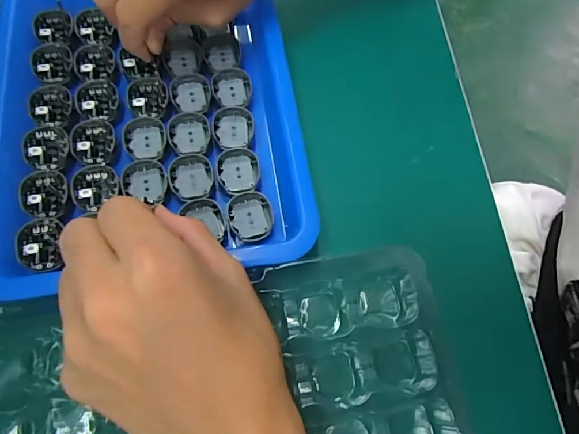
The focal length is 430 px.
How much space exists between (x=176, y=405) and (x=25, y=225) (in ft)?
0.464

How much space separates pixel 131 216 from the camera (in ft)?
0.527

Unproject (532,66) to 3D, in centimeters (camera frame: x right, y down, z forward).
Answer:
(76.2, -47.2, 133.8)

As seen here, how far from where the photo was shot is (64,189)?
239 millimetres

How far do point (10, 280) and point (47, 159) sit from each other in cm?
7.5

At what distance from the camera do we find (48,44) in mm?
277

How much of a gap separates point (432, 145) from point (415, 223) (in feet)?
0.196

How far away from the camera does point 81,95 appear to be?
26.3cm

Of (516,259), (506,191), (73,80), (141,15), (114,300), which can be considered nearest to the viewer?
(114,300)

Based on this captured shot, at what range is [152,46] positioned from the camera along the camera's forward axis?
255 mm

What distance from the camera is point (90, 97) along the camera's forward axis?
0.264m

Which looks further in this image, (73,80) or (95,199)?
(73,80)

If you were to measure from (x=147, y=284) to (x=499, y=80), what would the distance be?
142.1 centimetres

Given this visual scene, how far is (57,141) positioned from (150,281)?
15.3cm

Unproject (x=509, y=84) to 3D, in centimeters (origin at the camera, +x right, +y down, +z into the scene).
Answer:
(66.7, -40.2, 129.8)

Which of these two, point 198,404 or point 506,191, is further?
point 506,191

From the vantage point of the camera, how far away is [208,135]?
262mm

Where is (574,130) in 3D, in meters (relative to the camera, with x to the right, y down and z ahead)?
(0.804, -0.243, 1.206)

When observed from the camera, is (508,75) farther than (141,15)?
Yes

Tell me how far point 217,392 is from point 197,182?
131 mm

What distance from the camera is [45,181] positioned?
24.1 cm

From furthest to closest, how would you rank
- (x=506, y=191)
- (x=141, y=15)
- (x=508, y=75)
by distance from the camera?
1. (x=508, y=75)
2. (x=506, y=191)
3. (x=141, y=15)

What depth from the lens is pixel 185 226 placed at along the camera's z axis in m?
0.197
